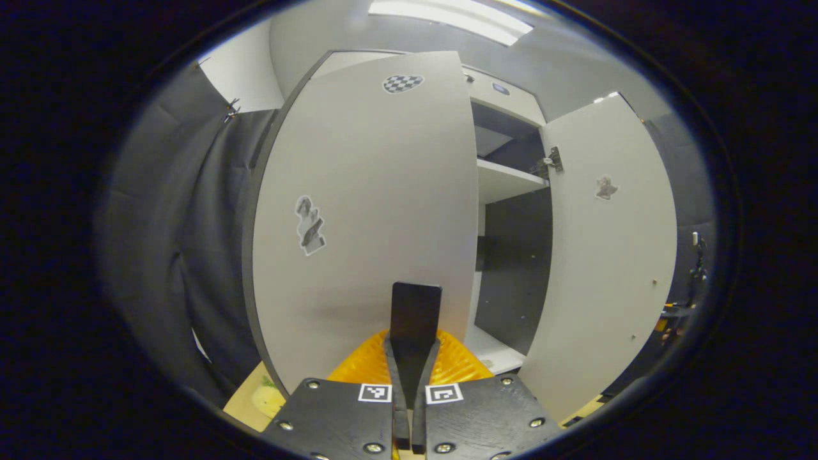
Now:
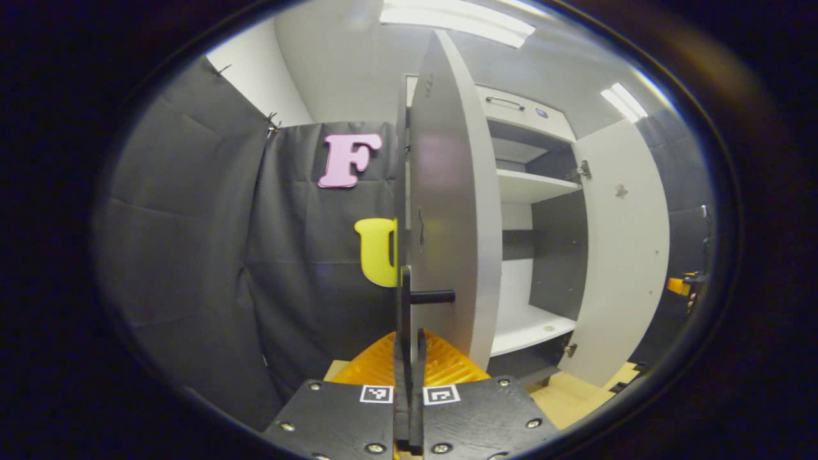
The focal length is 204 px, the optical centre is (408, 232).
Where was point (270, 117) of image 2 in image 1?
[232, 103]
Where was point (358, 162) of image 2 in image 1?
hidden
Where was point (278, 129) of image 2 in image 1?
[236, 114]
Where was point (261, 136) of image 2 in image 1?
[217, 121]
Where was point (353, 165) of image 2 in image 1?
hidden
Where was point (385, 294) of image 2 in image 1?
hidden
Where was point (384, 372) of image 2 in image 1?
on the gripper
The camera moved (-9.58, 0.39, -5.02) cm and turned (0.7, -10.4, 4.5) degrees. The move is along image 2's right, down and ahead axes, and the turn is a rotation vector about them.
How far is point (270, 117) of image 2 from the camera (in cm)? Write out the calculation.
Same point in image 1: (232, 103)
Lens distortion: too large to triangulate
Depth: about 53.7 cm
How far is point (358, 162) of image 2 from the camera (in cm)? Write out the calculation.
Same point in image 1: hidden, so can't triangulate
Depth: about 62.0 cm
